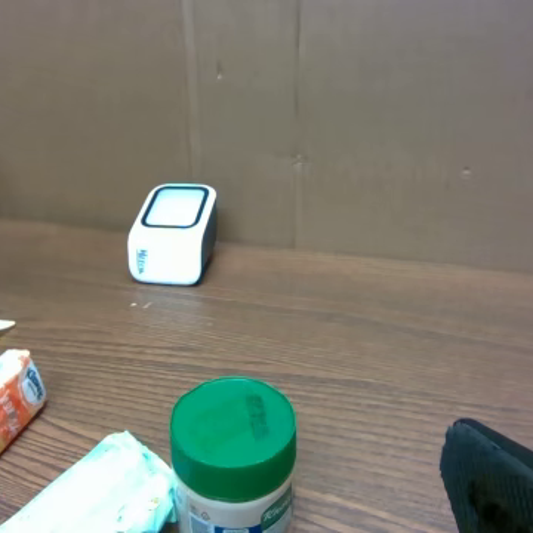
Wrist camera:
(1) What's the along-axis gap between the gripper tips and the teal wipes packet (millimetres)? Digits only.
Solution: 117
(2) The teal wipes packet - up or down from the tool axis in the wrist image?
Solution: down
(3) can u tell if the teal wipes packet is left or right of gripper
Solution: left
